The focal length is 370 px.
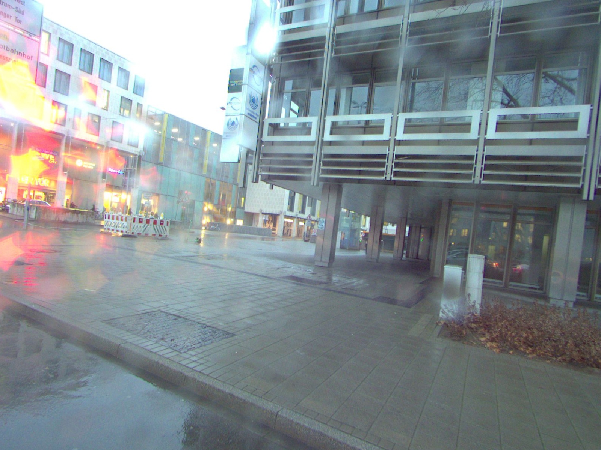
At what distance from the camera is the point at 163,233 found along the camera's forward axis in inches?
790

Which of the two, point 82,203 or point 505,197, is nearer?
point 505,197

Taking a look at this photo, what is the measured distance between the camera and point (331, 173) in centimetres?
1386

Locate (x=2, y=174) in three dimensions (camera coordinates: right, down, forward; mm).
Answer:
(-39928, -6508, 47606)

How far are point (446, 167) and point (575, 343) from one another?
7.69 metres

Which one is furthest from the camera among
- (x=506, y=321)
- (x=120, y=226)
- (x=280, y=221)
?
(x=280, y=221)

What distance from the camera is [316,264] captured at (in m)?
14.4

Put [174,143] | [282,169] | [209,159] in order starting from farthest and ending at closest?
[209,159]
[174,143]
[282,169]

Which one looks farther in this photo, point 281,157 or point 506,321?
point 281,157

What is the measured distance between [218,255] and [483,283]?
9426 millimetres

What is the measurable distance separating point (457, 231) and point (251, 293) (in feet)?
53.4

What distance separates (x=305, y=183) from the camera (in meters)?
14.8

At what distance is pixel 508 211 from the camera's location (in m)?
14.4

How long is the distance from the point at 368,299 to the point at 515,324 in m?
2.97

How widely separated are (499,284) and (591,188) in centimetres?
543

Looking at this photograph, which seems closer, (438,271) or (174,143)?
(438,271)

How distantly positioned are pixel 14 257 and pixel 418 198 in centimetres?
1399

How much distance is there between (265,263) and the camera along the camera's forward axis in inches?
526

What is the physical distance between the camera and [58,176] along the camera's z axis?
43247mm

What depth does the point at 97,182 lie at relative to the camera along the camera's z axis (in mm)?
50333

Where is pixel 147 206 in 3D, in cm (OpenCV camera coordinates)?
(-896, -107, 2127)

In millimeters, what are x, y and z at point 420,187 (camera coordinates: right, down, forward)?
(3997, -1201, 12708)

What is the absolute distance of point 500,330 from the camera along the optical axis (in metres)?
5.71
